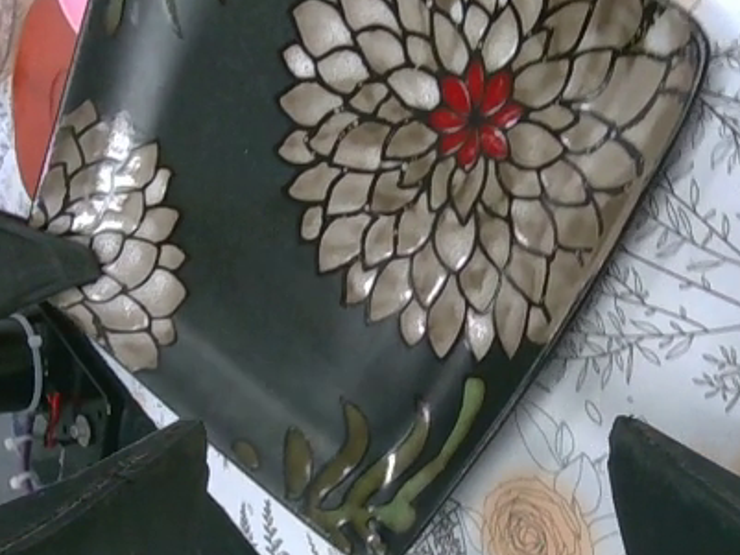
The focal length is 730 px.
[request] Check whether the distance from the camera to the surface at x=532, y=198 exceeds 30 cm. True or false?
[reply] False.
